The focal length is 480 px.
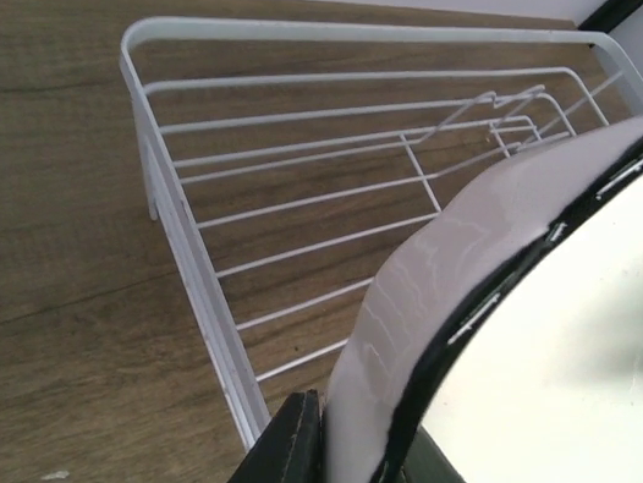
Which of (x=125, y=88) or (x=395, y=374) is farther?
(x=125, y=88)

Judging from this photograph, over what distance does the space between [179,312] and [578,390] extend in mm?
213

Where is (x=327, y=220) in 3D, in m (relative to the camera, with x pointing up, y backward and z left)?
(0.015, -0.340, -0.004)

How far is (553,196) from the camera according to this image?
0.062 meters

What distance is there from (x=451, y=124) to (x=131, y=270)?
31.4 cm

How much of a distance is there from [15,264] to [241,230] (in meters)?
0.123

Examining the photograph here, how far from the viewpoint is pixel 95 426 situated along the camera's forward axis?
0.233 meters

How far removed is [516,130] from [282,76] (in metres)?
0.250

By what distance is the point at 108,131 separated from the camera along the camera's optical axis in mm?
301

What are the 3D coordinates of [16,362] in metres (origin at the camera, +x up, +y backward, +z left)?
(-0.058, -0.231, 0.145)

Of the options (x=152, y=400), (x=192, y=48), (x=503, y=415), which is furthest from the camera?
(x=192, y=48)

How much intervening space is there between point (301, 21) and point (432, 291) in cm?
40.6

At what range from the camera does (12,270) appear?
0.247 metres

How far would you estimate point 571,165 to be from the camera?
0.064 m

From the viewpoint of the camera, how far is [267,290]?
0.983 feet

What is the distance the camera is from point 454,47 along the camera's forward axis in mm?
503

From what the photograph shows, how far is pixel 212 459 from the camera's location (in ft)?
0.813

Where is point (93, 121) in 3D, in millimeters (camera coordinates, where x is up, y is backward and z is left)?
(74, -300, 140)

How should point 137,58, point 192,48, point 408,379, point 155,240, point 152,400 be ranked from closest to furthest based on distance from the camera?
point 408,379 → point 152,400 → point 155,240 → point 137,58 → point 192,48

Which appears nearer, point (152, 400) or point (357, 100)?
point (152, 400)

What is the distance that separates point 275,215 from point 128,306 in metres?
0.110

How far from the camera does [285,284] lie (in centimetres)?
30.6
